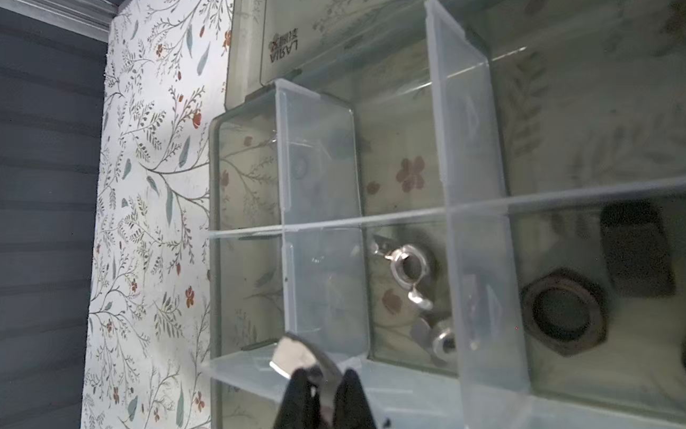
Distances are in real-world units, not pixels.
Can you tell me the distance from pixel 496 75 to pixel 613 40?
0.039m

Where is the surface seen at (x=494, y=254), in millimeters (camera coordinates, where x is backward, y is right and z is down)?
(-128, 52, 13)

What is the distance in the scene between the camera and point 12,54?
1.551 ft

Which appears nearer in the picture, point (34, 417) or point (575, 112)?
point (575, 112)

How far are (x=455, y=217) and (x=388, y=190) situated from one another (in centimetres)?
8.2

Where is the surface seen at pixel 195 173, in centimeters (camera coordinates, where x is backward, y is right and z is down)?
(-31.8, -13.5, -3.6)

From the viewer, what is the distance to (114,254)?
1.448 ft

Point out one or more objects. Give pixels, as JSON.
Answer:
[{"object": "silver wing nut", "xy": [292, 360]}]

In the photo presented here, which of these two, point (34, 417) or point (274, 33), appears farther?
point (34, 417)

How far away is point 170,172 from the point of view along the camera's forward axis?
350 mm

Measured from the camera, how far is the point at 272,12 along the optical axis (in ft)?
0.818

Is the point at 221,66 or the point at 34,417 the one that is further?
the point at 34,417

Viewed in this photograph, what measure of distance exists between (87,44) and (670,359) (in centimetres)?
73.2

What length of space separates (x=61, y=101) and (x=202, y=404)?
1.631 feet

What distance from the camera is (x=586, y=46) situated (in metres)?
0.132

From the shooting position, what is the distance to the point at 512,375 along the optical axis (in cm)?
12.7

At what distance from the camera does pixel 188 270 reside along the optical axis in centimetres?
32.0

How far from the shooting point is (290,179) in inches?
6.11
